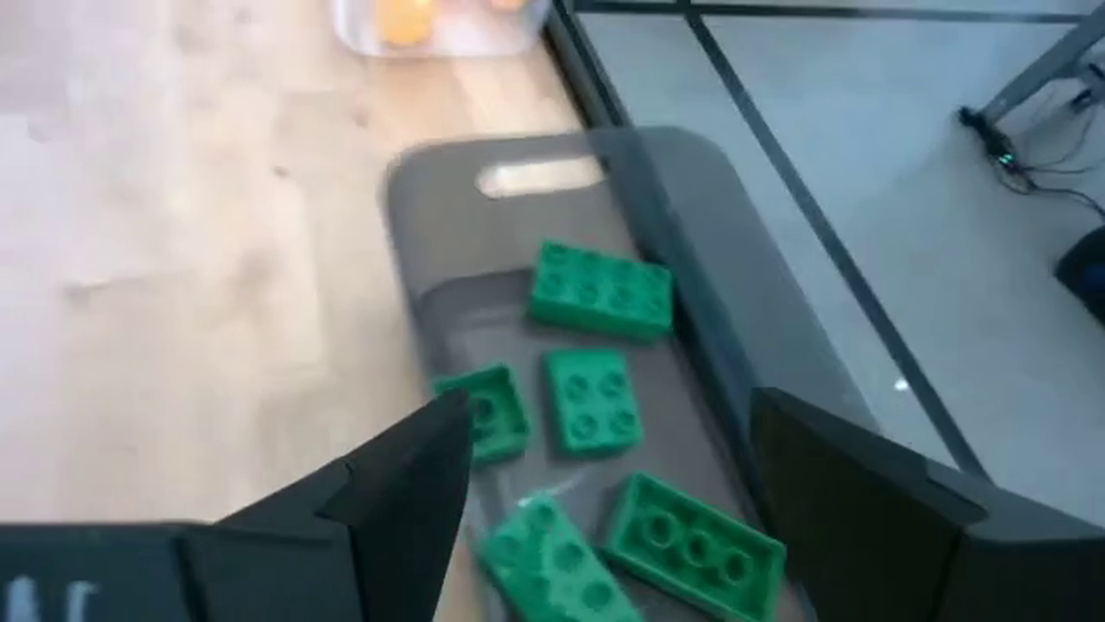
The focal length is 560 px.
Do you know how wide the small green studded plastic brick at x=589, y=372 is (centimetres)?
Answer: Best guess: 3.3 centimetres.
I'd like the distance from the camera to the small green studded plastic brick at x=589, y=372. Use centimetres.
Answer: The small green studded plastic brick at x=589, y=372 sits about 22.8 centimetres away.
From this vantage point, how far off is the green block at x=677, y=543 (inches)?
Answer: Approximately 7.9 inches.
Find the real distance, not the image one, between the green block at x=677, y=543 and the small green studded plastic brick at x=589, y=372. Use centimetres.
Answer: Approximately 7.1 centimetres.
